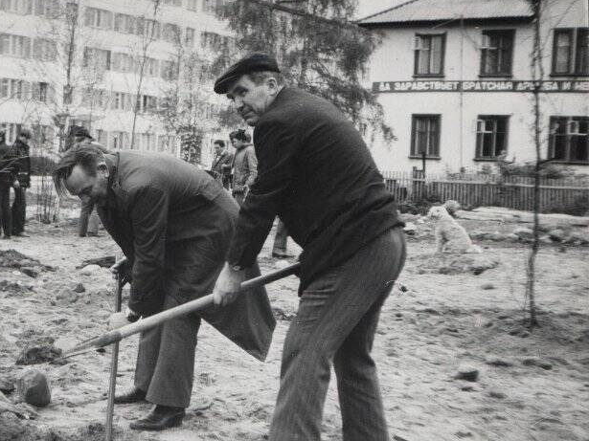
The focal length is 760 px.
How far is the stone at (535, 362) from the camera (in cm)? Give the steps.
Edge pixels: (521, 359), (552, 365)
True size ≈ 25.6 cm
Size in the image = √((552 - 521)² + (365 - 359)²) = 32 px
Depth = focal length · true size / size in the image = 760 · 25.6 / 32 = 608.0 cm
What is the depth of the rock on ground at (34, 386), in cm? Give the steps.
Edge pixels: (33, 368), (33, 407)
True size ≈ 22.8 cm
Size in the image = 407 - 368 = 39 px
Depth = focal length · true size / size in the image = 760 · 22.8 / 39 = 444.3 cm
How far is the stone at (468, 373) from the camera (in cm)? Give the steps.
Edge pixels: (454, 373), (480, 373)
True size ≈ 19.4 cm
Size in the image = 480 - 454 = 26 px
Depth = focal length · true size / size in the image = 760 · 19.4 / 26 = 567.1 cm
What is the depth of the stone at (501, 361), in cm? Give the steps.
Edge pixels: (485, 360), (513, 364)
True size ≈ 23.6 cm
Size in the image = √((513 - 485)² + (364 - 360)²) = 28 px
Depth = focal length · true size / size in the image = 760 · 23.6 / 28 = 640.6 cm
